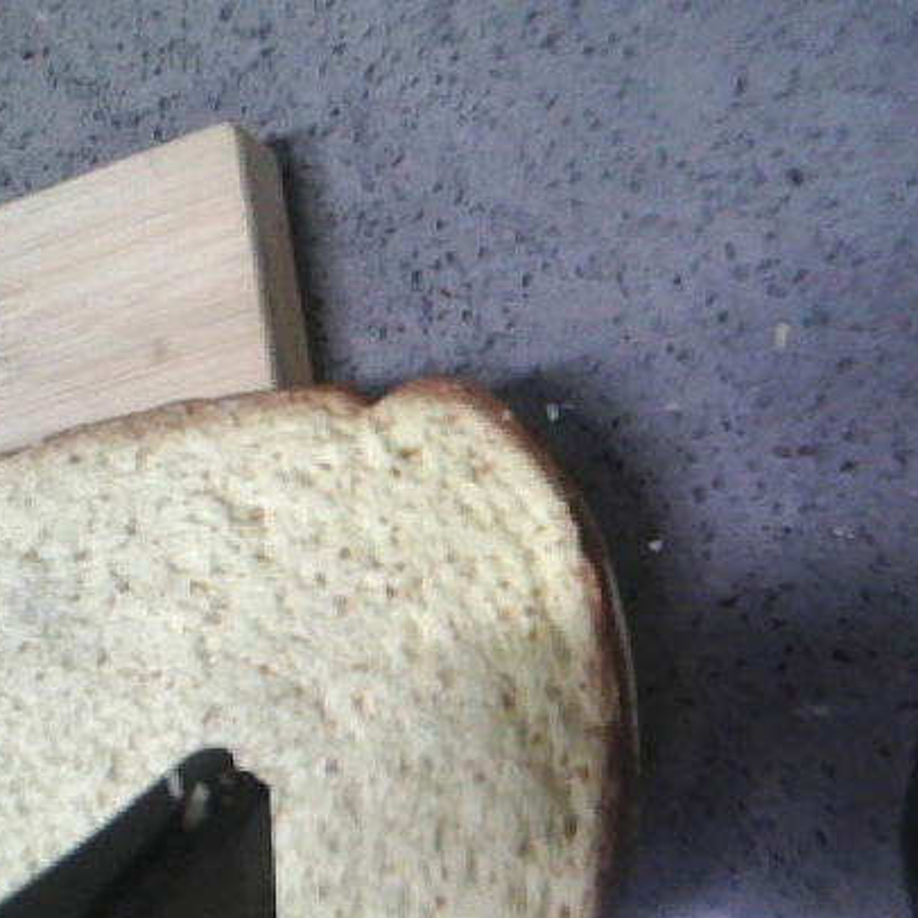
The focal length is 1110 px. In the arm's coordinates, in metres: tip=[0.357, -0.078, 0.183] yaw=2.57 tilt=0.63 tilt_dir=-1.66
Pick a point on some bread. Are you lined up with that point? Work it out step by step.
Bread: pixel (252, 613)
Where the gripper would land if lowered vertically: (733, 785)
Offset right in the image ~ -0.074 m
Offset up in the image ~ 0.031 m
Image right, in the arm's axes = (cos(yaw), sin(yaw)) = (cos(2.57), sin(2.57)) = (-0.841, 0.541)
Image up, in the arm's axes = (-sin(yaw), cos(yaw)) = (-0.541, -0.841)
Move = offset right * image right + offset up * image up = -0.074 * (-0.841, 0.541) + 0.031 * (-0.541, -0.841) = (0.045, -0.066) m
Goal = tip + move = (0.357, -0.078) + (0.045, -0.066) = (0.402, -0.144) m
Length of the move = sqrt(0.045**2 + (-0.066)**2) = 0.080 m
Lined up (within 0.02 m)? 0.080 >= 0.02, so no
